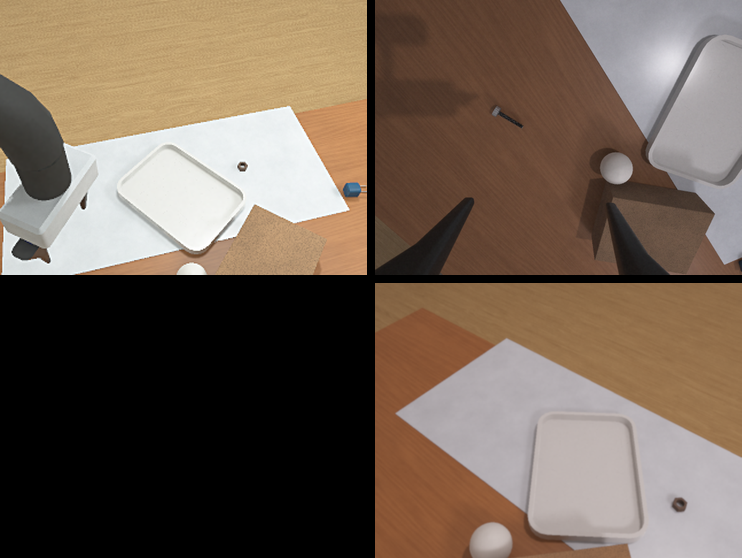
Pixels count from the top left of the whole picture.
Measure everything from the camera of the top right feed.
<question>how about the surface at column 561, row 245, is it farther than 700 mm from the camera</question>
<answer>no</answer>
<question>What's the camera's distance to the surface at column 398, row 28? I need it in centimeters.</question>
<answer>38.4</answer>
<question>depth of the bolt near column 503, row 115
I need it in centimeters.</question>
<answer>41.4</answer>
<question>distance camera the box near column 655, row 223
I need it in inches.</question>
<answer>16.3</answer>
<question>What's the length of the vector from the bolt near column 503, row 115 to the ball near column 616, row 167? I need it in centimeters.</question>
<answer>21.5</answer>
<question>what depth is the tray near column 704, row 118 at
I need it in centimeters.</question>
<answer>41.2</answer>
